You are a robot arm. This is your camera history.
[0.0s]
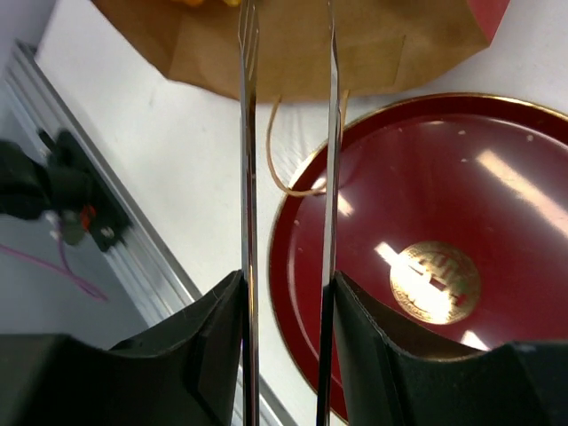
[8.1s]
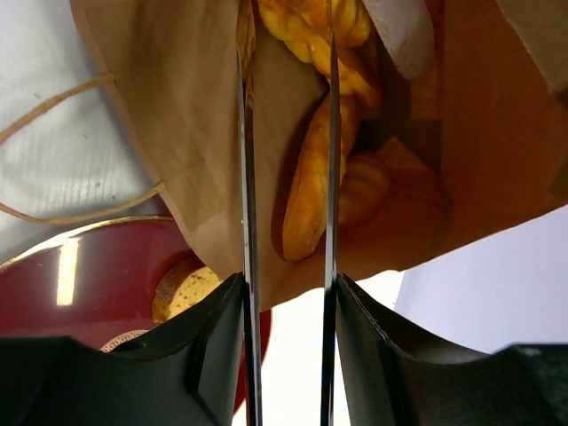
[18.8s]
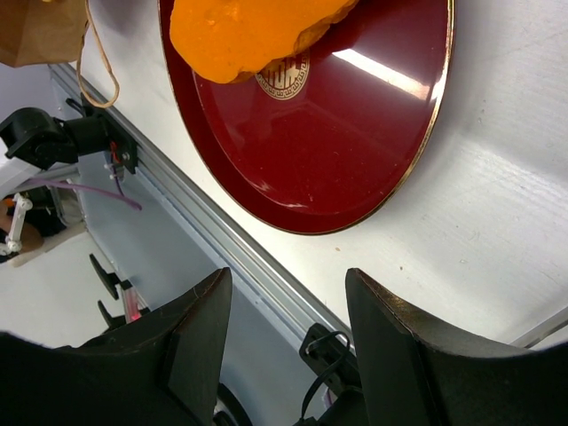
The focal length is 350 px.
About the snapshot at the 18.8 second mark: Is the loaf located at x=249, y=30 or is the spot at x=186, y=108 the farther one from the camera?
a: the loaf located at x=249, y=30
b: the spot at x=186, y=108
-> b
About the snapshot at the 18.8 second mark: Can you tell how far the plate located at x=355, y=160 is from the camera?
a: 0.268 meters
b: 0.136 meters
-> a
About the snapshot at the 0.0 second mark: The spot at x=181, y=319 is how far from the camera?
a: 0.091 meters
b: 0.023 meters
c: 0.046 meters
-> a
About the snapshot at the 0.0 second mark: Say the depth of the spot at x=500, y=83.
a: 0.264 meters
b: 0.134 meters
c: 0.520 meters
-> a
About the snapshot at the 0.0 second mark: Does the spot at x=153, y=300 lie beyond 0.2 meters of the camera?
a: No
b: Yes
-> b
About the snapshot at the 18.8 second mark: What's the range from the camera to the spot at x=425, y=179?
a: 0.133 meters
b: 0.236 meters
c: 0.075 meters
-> b
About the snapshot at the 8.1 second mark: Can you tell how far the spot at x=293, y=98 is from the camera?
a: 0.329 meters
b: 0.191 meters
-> a
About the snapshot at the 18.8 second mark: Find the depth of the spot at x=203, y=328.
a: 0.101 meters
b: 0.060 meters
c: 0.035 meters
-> a
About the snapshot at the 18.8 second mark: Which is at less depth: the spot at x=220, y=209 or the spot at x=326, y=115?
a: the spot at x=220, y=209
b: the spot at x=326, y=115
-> b
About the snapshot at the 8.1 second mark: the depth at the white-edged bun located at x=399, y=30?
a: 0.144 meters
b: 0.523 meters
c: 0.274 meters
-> c
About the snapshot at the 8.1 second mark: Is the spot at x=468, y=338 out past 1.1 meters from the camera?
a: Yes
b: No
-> b
